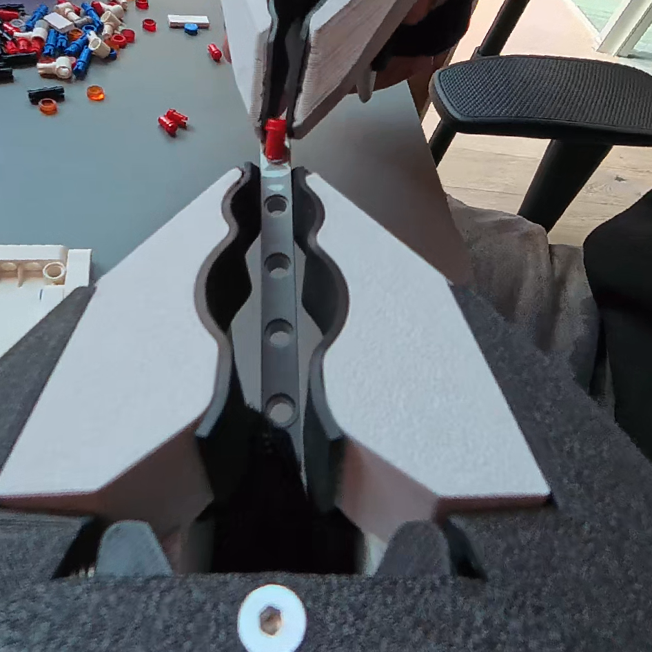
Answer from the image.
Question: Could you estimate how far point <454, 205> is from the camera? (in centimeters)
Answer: 48.6 centimeters

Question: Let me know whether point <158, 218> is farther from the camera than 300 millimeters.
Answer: No

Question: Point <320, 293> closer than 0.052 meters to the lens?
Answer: No

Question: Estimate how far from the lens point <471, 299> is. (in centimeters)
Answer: 9.7 centimeters

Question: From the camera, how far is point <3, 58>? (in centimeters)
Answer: 24.0 centimeters

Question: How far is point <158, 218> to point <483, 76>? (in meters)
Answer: 0.325 meters

